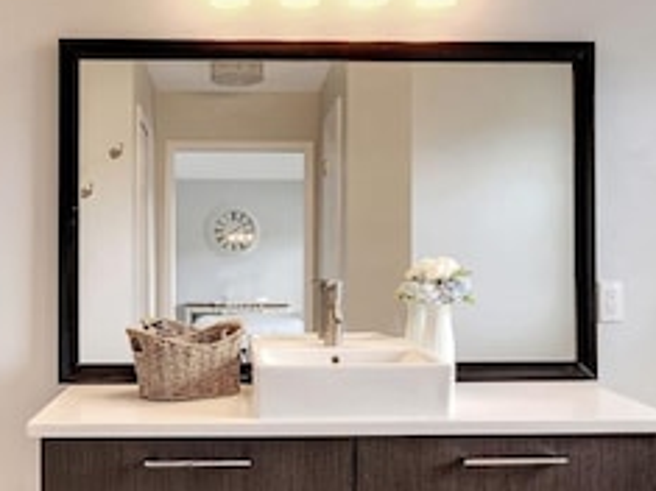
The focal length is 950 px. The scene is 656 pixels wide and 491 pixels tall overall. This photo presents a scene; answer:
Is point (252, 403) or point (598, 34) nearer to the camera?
point (252, 403)

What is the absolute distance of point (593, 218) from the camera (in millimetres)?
2537

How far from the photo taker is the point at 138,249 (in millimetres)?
2419

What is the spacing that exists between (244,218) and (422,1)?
0.72 meters

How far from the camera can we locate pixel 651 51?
258 centimetres

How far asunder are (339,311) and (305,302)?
14 centimetres

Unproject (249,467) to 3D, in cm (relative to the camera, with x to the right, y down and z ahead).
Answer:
(-16, 46, 193)

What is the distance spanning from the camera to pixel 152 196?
2.43 meters

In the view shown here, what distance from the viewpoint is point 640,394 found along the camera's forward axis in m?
2.56

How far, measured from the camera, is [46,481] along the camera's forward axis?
188cm

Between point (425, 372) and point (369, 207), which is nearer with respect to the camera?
point (425, 372)

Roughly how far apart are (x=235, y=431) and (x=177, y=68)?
100cm

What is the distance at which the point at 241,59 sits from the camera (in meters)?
2.45

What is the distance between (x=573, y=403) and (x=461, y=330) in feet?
1.33

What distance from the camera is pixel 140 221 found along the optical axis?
2418 mm

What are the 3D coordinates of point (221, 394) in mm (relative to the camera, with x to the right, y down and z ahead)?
(-259, 360, 2253)

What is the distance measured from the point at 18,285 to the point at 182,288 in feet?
1.39

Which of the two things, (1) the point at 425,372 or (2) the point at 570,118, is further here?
(2) the point at 570,118

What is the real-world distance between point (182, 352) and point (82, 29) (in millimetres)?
891

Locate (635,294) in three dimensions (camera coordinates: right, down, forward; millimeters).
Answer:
(805, 132, 2567)

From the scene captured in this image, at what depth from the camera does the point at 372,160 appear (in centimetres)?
248
